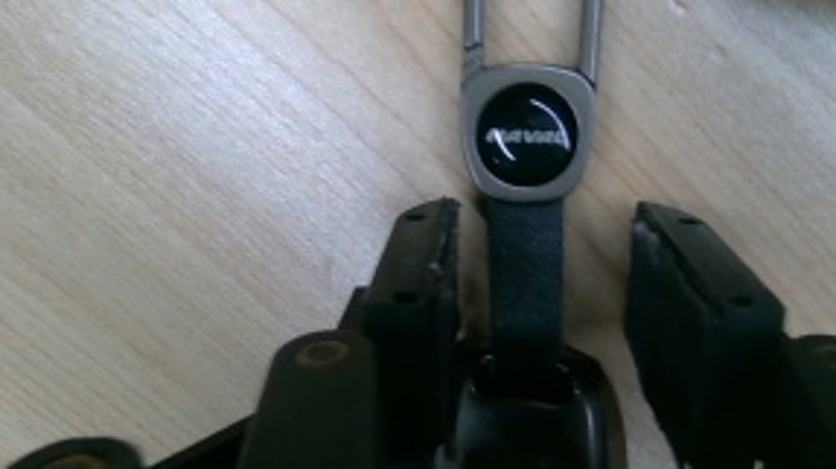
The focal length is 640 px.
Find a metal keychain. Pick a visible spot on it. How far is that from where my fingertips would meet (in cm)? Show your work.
Where the fingertips would meet: pixel (544, 269), depth ≈ 11.2 cm
Metal keychain: pixel (528, 100), depth ≈ 9.6 cm
Ahead = object depth - fingertip depth = 9.6 - 11.2 = -1.6 cm
Right of the fingertips ≈ -0.4 cm
Down from the fingertips ≈ -2.7 cm
Total distance = √(ahead² + right² + down²) = √((-1.6)² + (-0.4)² + (-2.7)²) = 3.2 cm
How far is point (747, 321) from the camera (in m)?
0.067
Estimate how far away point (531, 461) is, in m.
0.085
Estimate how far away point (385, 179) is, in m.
0.109
